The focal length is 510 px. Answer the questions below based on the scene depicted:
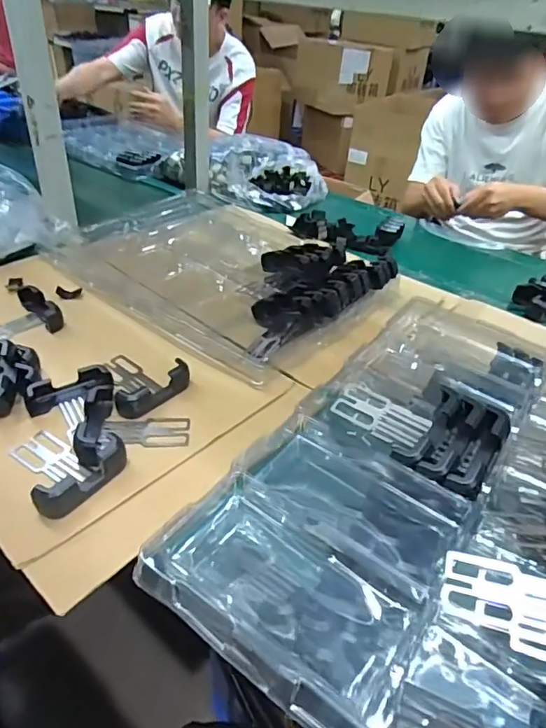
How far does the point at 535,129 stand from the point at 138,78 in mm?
1198

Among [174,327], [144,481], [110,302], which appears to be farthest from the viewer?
[110,302]

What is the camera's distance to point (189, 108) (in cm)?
102.4

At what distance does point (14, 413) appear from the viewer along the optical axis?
0.582 m

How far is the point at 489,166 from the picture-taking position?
1.319 metres

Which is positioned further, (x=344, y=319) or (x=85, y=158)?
(x=85, y=158)

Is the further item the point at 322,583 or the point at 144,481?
the point at 144,481

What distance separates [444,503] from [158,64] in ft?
5.484

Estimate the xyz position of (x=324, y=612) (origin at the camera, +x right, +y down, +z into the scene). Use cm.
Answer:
(3.9, 18.7, 38.2)

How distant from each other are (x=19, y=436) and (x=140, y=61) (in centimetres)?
147.4

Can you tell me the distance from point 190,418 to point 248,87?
1443 millimetres

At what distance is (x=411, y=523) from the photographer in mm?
471

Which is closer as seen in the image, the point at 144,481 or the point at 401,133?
the point at 144,481

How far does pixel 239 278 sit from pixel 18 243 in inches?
14.52

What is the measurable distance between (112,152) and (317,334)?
0.960 m

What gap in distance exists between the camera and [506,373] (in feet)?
2.200

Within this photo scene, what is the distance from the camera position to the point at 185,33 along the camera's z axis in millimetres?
951

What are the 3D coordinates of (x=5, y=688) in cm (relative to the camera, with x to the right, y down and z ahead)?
(-55.8, 67.6, 105.5)

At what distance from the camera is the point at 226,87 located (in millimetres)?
1627

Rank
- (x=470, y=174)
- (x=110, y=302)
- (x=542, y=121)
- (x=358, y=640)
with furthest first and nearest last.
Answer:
(x=470, y=174), (x=542, y=121), (x=110, y=302), (x=358, y=640)

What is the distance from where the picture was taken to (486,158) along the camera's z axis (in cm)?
131.7

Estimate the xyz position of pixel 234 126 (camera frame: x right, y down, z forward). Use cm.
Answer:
(-12.8, -78.3, 167.0)

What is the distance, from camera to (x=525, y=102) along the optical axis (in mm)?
1184
